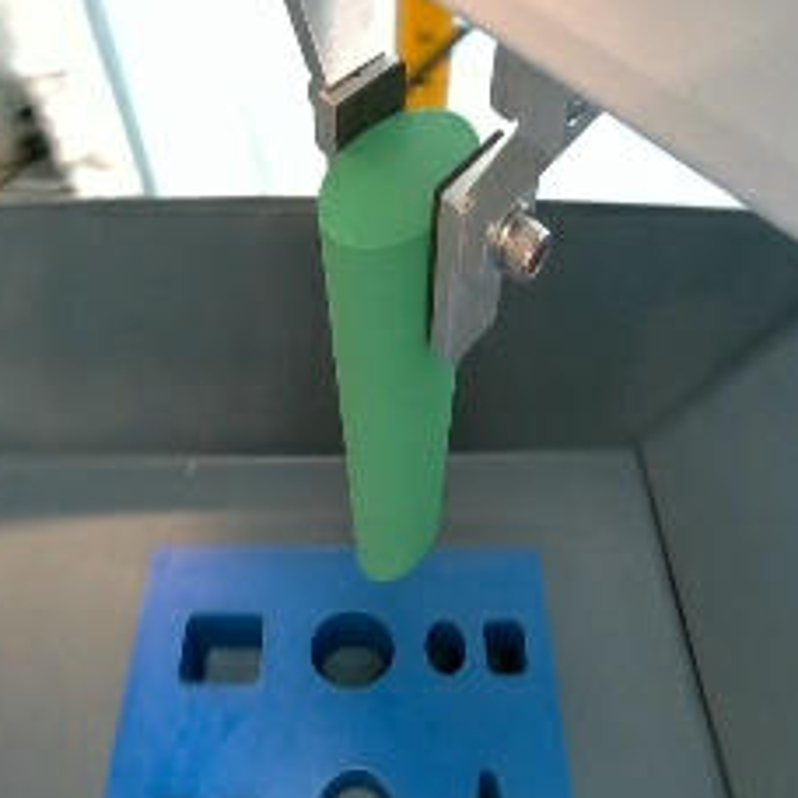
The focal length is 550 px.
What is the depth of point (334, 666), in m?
0.332
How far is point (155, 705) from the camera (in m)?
0.282
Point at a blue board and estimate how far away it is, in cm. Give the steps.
Pixel: (229, 712)
Endpoints: (127, 689), (554, 689)
Apparent span = 554 - 127 = 427 px
Actual span ≈ 22.7 cm
Distance from the camera = focal length × actual span / apparent span = 550 × 22.7 / 427 = 29.2 cm
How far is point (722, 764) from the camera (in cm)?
32.2
